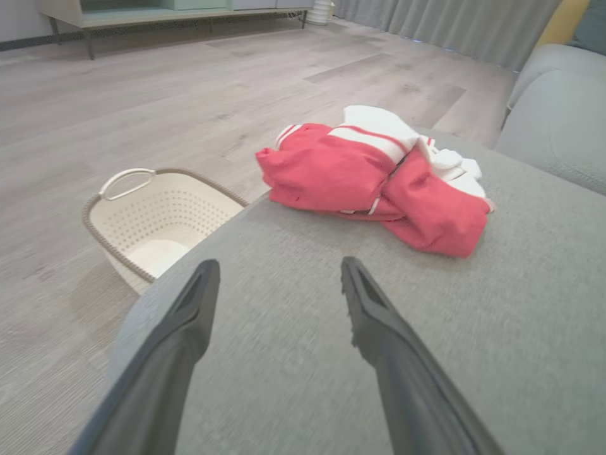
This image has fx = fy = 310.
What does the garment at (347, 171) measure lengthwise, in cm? 19.5 cm
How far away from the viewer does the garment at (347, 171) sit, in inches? 8.9 in
